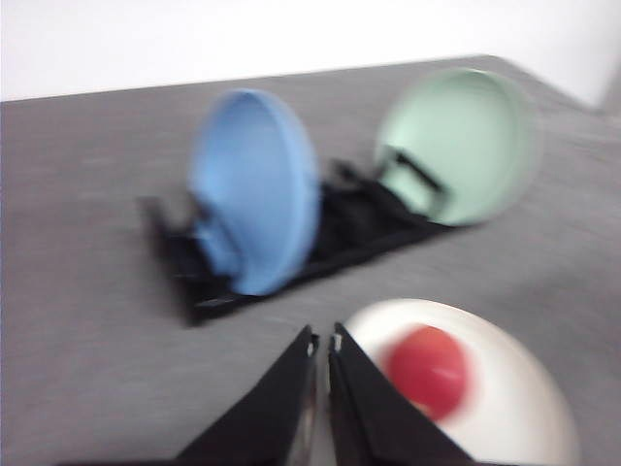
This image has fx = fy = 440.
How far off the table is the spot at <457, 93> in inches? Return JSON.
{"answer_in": 5.4}
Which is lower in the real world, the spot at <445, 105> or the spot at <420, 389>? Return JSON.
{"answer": "spot at <420, 389>"}
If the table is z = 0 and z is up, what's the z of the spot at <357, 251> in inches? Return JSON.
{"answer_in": 0.9}
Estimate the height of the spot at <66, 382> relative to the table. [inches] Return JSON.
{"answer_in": 0.0}
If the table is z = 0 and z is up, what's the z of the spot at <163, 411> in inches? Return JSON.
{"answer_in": 0.0}
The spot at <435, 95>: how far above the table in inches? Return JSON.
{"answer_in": 4.9}
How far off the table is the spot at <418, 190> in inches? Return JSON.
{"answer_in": 1.6}
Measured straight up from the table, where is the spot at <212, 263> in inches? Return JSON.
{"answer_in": 1.1}
